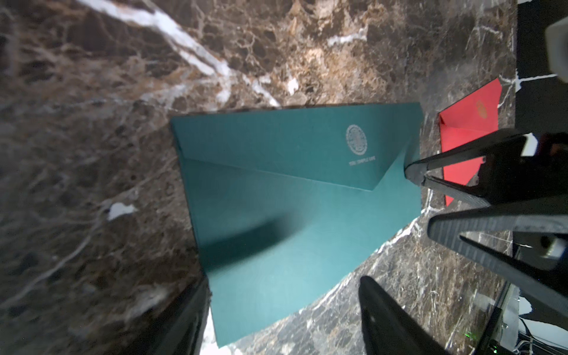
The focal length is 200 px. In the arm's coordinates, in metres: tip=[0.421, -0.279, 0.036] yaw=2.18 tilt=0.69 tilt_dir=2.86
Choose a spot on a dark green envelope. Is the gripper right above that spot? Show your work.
Dark green envelope: at (300, 194)
Spot straight below the gripper: (259, 266)
Offset right in the image ≈ 0.027 m
Offset up in the image ≈ 0.036 m
Image right, in the arm's axes = (cos(yaw), sin(yaw)) = (cos(2.18), sin(2.18)) = (-0.572, 0.820)
Image up, in the arm's axes = (-sin(yaw), cos(yaw)) = (-0.820, -0.572)
Move = offset right × image right + offset up × image up = 0.027 × (-0.572, 0.820) + 0.036 × (-0.820, -0.572) = (-0.045, 0.002) m
New position = tip + move = (0.421, -0.279) + (-0.045, 0.002) = (0.376, -0.277) m
Length of the move = √((-0.045)² + 0.002²) = 0.045 m
Lined up (within 0.02 m)? 0.045 ≥ 0.02, so no
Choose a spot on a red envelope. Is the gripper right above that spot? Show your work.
Red envelope: at (468, 120)
Spot straight below the gripper: (259, 266)
Offset right in the image ≈ 0.304 m
Offset up in the image ≈ 0.102 m
Image right, in the arm's axes = (cos(yaw), sin(yaw)) = (cos(2.18), sin(2.18)) = (-0.572, 0.820)
Image up, in the arm's axes = (-sin(yaw), cos(yaw)) = (-0.820, -0.572)
Move = offset right × image right + offset up × image up = 0.304 × (-0.572, 0.820) + 0.102 × (-0.820, -0.572) = (-0.258, 0.191) m
New position = tip + move = (0.421, -0.279) + (-0.258, 0.191) = (0.163, -0.088) m
Length of the move = √((-0.258)² + 0.191²) = 0.321 m
Lined up (within 0.02 m)? 0.321 ≥ 0.02, so no
